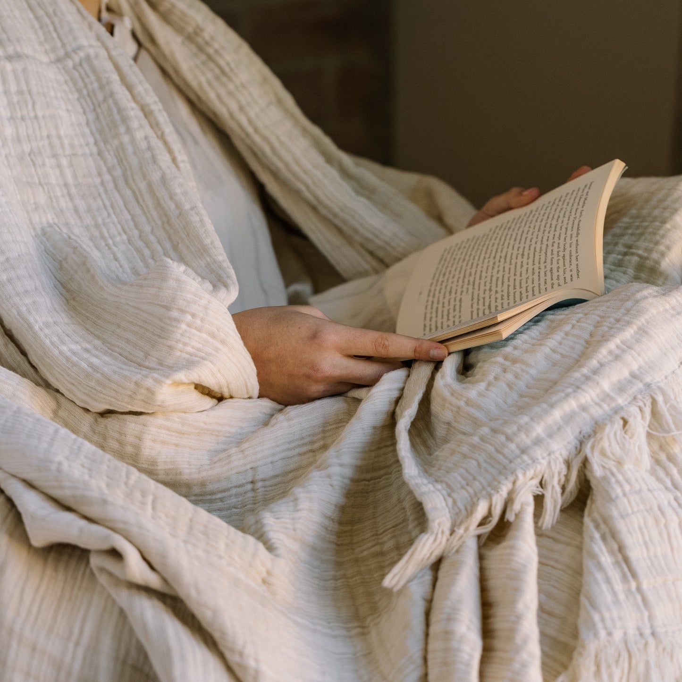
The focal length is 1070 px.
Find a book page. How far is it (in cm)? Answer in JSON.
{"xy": [509, 260], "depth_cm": 78.4}
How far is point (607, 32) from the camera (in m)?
1.163
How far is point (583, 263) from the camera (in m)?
0.731
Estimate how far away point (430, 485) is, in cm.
62.9
